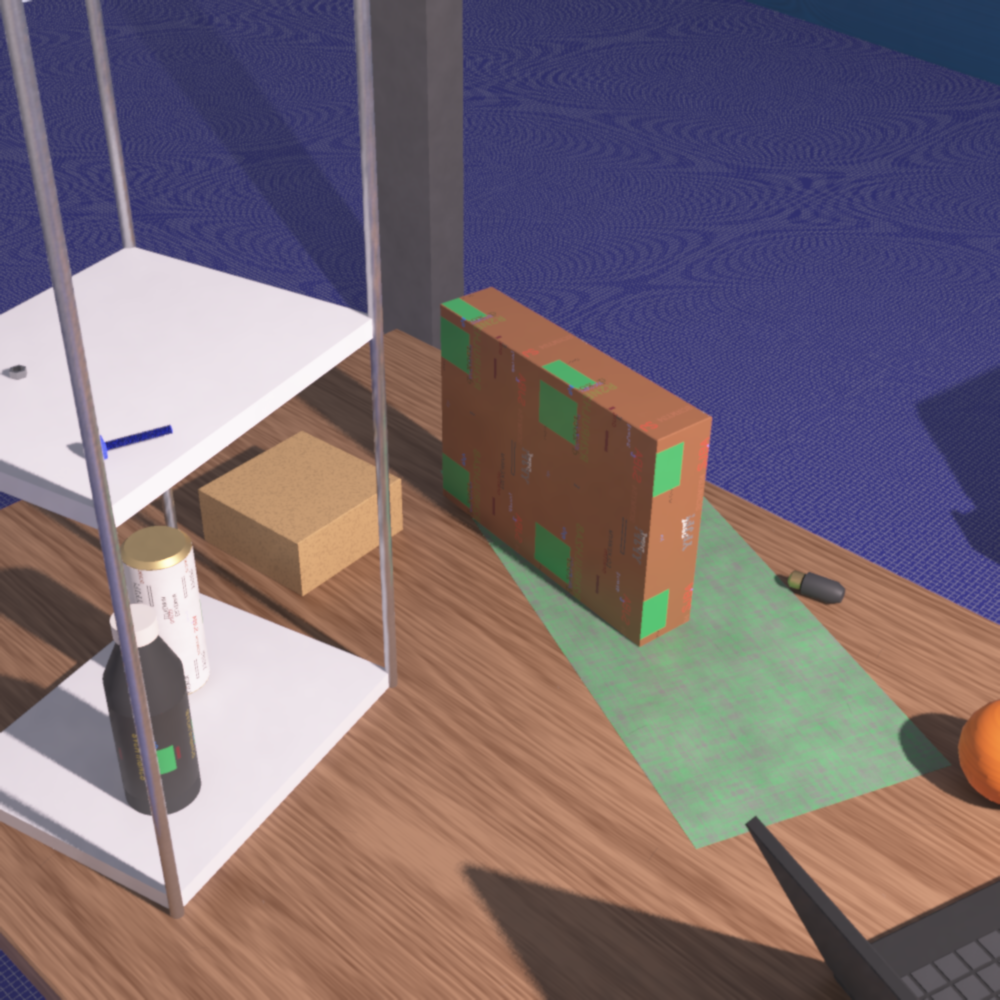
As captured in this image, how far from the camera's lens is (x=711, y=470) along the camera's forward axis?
9.058 ft

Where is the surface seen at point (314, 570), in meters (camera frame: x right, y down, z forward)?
(-0.162, 0.061, 1.238)

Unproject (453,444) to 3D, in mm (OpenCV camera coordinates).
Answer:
(-43, -51, 1318)

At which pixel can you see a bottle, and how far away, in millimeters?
(163, 717), 963 millimeters

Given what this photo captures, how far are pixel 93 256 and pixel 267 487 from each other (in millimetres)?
2450

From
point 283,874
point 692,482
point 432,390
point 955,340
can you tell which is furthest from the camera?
point 955,340

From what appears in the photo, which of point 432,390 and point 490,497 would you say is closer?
point 490,497

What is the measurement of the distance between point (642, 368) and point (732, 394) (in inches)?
8.29

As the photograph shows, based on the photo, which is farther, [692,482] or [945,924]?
[692,482]

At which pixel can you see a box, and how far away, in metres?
(573, 461), 1.170 metres

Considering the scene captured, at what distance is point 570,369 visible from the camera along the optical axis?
115.7cm

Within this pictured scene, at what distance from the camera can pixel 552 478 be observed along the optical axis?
120.4cm

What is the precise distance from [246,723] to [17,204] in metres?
3.04

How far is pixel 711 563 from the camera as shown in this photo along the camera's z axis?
128.4 cm

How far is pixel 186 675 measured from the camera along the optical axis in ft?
3.60

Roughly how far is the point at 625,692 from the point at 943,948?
1.042ft

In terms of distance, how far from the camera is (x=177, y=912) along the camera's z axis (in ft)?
3.12

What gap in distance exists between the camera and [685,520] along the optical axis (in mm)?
1143

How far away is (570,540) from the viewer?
3.987ft
